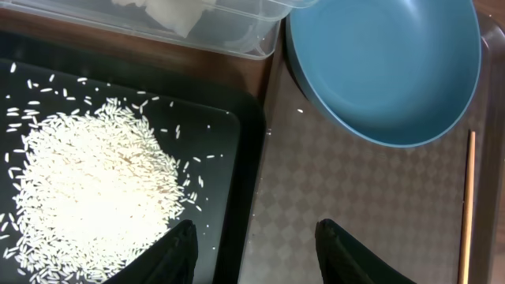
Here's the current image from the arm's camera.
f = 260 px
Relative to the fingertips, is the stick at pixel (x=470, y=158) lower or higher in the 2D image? higher
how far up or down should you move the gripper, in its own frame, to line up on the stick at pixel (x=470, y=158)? 77 mm down
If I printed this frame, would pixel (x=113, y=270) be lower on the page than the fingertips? yes
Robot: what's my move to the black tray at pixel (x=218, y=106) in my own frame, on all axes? 31 mm left, then 3 mm up, then 140 mm forward
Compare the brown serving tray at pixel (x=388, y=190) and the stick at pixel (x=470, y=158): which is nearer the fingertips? the brown serving tray
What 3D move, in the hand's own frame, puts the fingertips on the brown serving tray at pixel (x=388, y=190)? 141 mm right, then 91 mm down, then 148 mm forward
